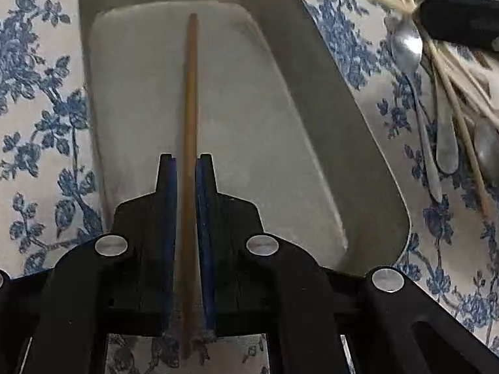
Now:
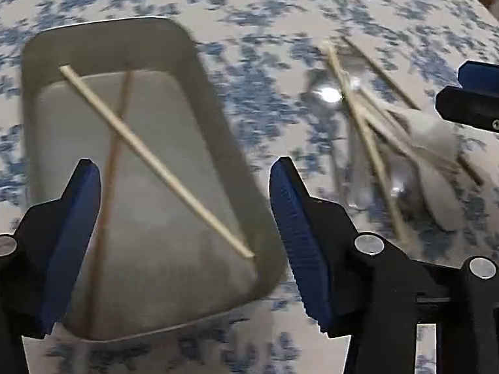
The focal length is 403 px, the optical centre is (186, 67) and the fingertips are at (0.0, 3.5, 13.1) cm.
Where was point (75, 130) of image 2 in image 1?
[137, 65]
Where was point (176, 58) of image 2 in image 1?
out of view
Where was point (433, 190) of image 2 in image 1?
out of view
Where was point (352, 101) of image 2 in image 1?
[434, 55]
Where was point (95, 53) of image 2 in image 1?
out of view
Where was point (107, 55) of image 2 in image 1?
out of view
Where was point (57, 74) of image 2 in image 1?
out of view
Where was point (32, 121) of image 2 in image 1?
[86, 51]
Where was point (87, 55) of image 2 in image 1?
out of view
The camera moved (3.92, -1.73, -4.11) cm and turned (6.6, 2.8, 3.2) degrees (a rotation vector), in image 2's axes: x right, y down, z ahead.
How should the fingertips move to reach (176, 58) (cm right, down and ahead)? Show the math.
In image 1: out of view, so can't triangulate
Estimated depth: about 31.3 cm
Right of the camera = (x - centre x) * depth / focal length = (176 - 186) * 31.3 / 403 = -0.8 cm
Down from the camera = (y - centre y) * depth / focal length = (58 - 67) * 31.3 / 403 = -0.7 cm
From the fingertips = (right, down, depth) - fingertips = (-0.8, -0.7, 31.3) - (0.0, 3.5, 13.1) = (-0.8, -4.2, 18.2) cm
Would the fingertips close on that exact spot? no
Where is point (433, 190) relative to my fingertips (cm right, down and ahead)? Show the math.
In image 1: out of view, so can't triangulate
Estimated depth: about 26.2 cm
Right of the camera: about 19.3 cm
Down from the camera: about 9.7 cm
From the fingertips = (right, down, depth) - fingertips = (19.3, 9.7, 26.2) - (0.0, 3.5, 13.1) = (19.3, 6.2, 13.1) cm
Would the fingertips close on that exact spot? no
